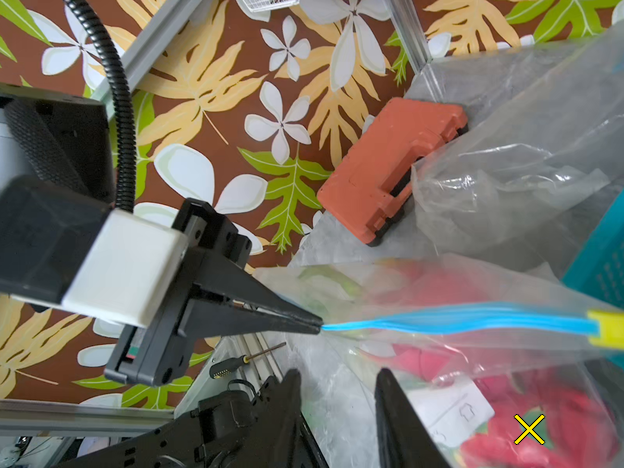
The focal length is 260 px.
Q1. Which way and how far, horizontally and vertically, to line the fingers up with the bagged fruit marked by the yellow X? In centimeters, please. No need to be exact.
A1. right 14 centimetres, then down 11 centimetres

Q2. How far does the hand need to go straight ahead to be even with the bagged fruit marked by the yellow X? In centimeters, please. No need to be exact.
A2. 5 centimetres

